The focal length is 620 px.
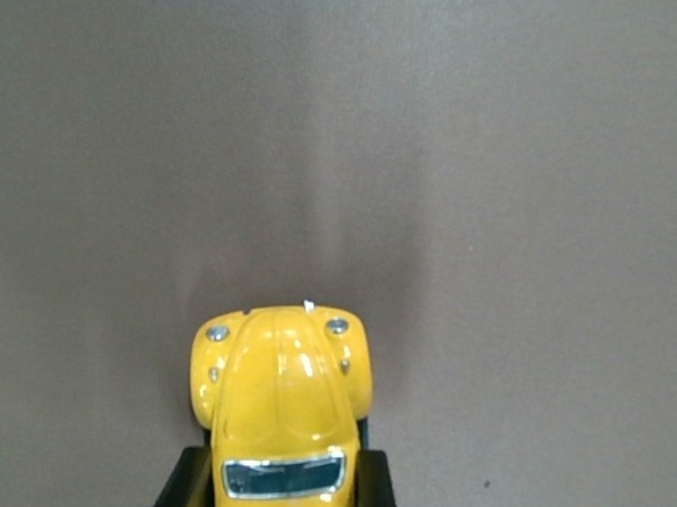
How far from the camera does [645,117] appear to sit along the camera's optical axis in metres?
0.178

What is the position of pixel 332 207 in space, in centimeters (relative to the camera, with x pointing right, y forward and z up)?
(-0.2, 17.4, 1.3)

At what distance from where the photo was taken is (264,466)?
14.3cm

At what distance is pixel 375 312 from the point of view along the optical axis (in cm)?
17.7

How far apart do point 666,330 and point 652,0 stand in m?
0.095

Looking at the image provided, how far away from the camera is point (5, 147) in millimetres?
169

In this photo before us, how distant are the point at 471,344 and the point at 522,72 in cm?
7.8

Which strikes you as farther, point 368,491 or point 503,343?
point 503,343

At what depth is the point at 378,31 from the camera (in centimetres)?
17.2

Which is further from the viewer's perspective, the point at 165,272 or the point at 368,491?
the point at 165,272

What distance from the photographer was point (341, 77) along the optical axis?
0.172 m

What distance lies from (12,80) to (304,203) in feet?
0.286

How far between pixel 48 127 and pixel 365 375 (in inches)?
4.31

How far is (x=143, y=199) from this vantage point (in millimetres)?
172

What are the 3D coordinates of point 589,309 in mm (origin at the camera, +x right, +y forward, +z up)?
(73, 180, -16)

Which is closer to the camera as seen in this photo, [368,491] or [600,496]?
[368,491]

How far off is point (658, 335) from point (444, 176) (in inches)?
3.10

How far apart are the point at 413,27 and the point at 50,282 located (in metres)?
0.124

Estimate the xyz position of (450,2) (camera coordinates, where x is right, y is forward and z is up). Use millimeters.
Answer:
(31, 173, 70)

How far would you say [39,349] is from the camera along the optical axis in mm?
172

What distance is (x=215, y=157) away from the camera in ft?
0.563
